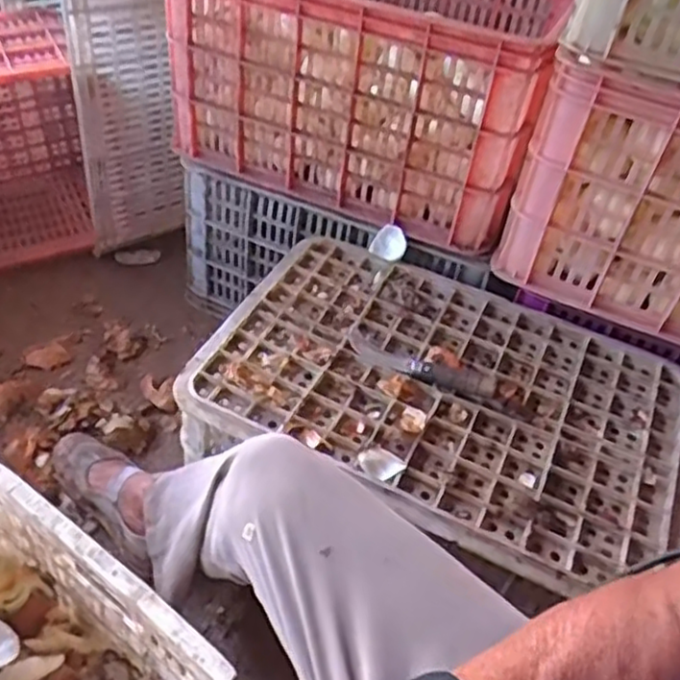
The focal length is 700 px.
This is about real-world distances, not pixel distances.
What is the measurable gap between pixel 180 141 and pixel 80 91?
19.7cm

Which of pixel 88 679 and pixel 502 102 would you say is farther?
pixel 502 102

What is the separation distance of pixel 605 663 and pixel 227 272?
0.92 metres

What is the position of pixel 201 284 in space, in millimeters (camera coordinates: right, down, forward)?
(-244, -97, 1216)

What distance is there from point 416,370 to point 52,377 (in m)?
0.61

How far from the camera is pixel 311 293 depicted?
0.89 m

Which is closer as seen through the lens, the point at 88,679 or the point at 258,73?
the point at 88,679

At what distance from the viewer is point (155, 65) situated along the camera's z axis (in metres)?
1.14

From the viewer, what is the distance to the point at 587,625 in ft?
1.17

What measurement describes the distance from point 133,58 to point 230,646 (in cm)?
88.2

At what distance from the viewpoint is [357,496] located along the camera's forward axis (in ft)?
1.77

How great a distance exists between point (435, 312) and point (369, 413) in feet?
0.61

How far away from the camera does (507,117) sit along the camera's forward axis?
2.649 feet

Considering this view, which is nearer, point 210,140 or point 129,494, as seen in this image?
point 129,494

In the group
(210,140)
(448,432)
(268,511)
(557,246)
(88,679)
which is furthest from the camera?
(210,140)

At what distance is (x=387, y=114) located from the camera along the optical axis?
2.854 ft

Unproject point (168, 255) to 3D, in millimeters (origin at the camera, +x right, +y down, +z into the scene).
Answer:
(-338, -166, 1361)

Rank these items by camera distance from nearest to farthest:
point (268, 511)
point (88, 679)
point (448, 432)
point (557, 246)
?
point (268, 511), point (88, 679), point (448, 432), point (557, 246)

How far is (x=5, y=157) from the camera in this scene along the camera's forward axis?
1.40 meters

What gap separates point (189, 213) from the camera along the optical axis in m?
1.14

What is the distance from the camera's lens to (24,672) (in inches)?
24.29

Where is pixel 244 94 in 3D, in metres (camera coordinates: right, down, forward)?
(-0.131, -0.337, 0.942)

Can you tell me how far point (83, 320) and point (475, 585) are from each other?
0.89 metres
